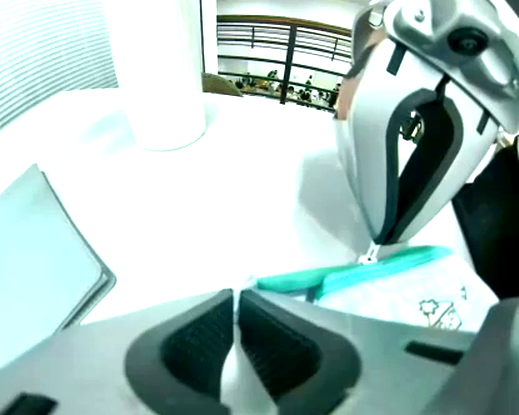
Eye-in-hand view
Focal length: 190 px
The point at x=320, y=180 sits 0.180 metres from the camera.
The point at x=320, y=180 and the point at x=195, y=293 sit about 0.145 metres from each other.
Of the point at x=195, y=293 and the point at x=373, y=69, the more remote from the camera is the point at x=195, y=293.
